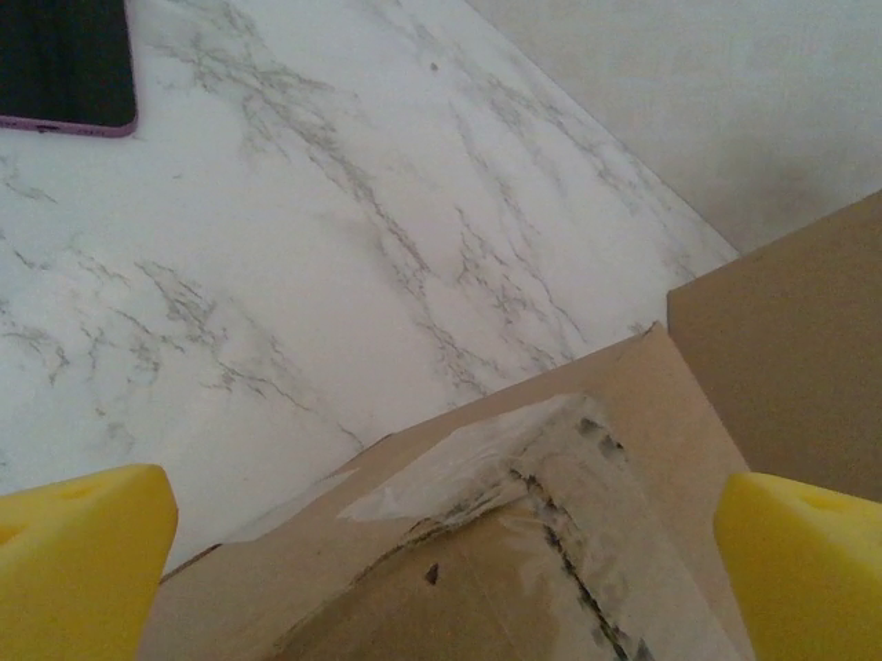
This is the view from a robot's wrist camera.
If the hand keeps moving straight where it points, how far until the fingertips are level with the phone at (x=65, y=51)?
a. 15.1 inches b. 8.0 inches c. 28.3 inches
b
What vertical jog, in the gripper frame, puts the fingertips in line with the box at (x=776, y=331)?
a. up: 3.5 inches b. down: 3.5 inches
b
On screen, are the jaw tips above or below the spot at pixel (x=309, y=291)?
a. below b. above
a
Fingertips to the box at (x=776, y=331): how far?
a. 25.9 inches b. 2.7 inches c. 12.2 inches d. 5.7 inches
c
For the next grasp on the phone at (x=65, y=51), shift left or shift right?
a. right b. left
b
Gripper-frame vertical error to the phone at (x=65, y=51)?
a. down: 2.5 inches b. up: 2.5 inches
b
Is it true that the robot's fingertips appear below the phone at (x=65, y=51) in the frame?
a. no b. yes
b
